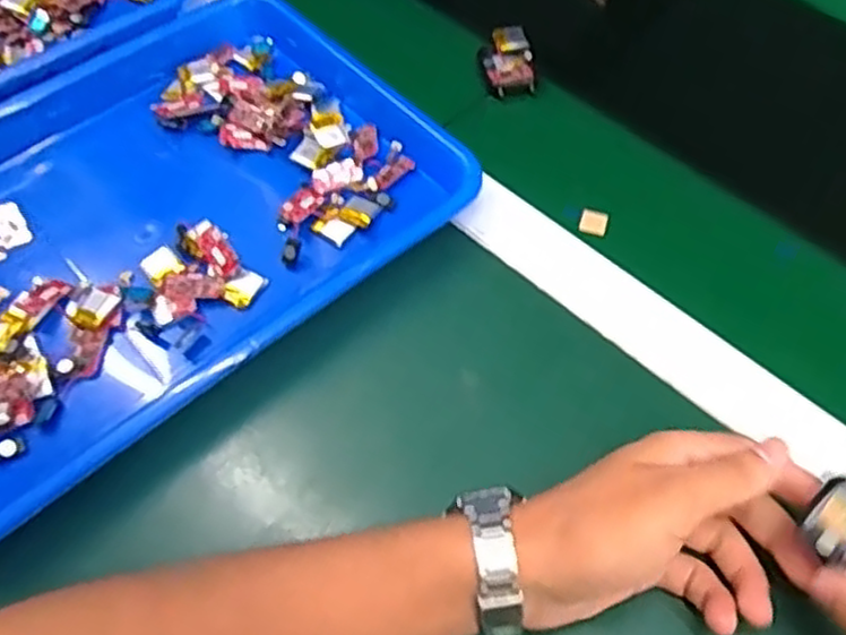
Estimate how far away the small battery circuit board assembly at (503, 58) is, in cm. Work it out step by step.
Opposite edges: (507, 26), (507, 97)
True span ≈ 4.9 cm
Span in the image = 97 − 26 = 71 px
Focal length ≈ 780 px
Depth = focal length × true span ÷ span in the image = 780 × 4.9 ÷ 71 = 53.8 cm
